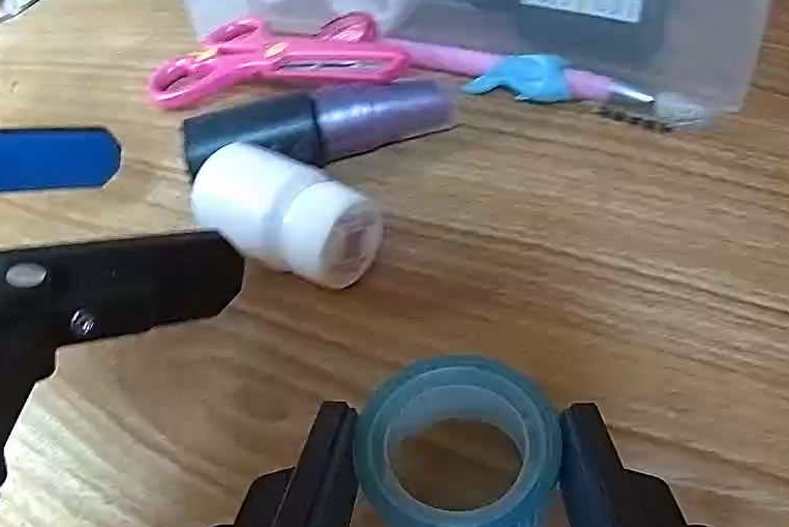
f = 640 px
1. If I put my fingers on the left side of the blue tape roll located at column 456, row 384, from the camera's view, are they between the blue tape roll and the white bottle located at column 278, row 211?
yes
2. If the white bottle located at column 278, row 211 and the blue tape roll swapped places, would the white bottle located at column 278, row 211 end up farther left in the picture?
no
